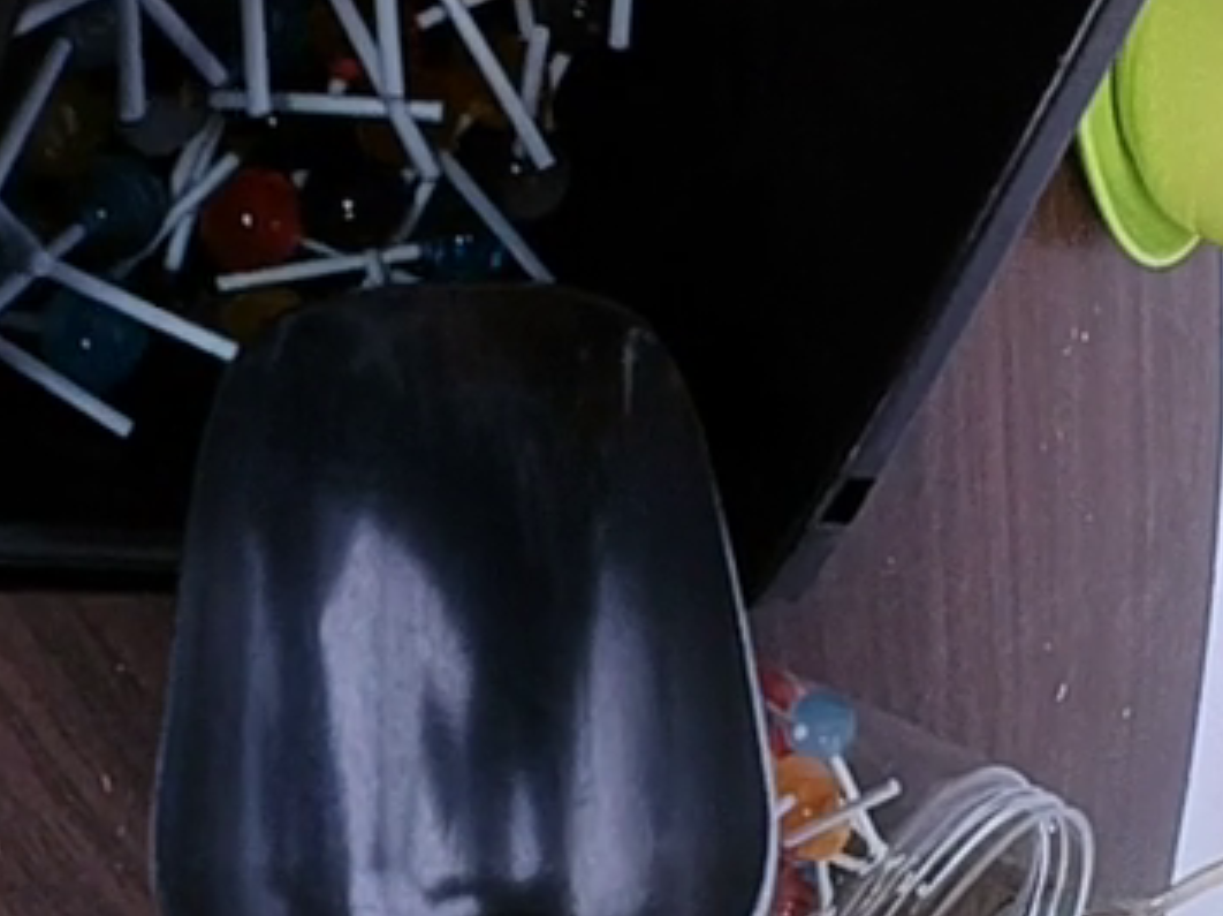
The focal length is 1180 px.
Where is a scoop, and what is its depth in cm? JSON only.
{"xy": [468, 782], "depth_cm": 9.7}
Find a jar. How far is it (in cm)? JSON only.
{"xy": [896, 858], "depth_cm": 16.5}
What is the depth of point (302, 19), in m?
0.140
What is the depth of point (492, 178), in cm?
16.3
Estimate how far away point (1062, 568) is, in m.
0.367
